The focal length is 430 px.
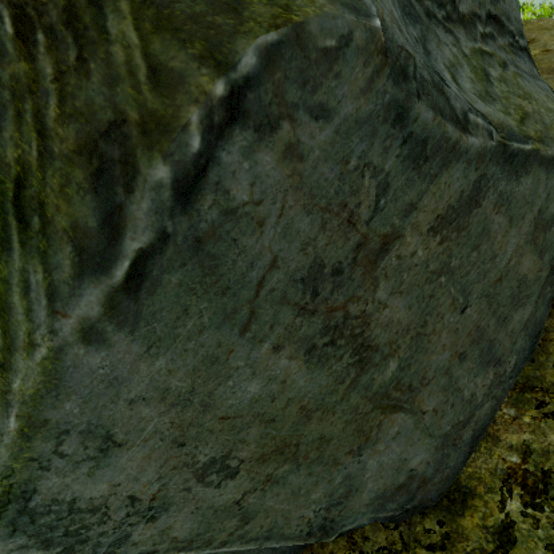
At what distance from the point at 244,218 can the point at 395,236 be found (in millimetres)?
520

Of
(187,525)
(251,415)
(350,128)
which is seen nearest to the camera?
(350,128)

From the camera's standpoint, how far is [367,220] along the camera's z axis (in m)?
1.14

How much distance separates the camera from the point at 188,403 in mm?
1081

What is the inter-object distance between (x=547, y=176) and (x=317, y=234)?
118cm

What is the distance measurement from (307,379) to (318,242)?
0.45m

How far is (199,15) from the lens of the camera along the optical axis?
0.76 m

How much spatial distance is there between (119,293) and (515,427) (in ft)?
7.31

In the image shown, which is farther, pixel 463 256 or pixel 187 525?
pixel 463 256

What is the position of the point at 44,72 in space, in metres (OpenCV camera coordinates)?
(-0.42, -0.37, 0.74)

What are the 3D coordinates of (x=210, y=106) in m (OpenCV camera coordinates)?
(-0.12, -0.30, 0.74)

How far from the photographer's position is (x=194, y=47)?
735 millimetres

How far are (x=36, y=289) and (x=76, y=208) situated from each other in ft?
0.61

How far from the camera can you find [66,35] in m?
0.73

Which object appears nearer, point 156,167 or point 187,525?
point 156,167

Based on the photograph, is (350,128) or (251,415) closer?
(350,128)

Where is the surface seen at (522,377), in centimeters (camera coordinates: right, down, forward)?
(133, 55, 243)

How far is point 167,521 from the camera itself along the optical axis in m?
1.25

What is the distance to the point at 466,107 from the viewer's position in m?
1.29

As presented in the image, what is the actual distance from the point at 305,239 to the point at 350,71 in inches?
14.7

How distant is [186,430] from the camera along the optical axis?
3.66 feet

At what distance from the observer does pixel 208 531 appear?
138 centimetres

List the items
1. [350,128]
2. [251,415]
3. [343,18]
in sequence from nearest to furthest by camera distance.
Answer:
[343,18] → [350,128] → [251,415]
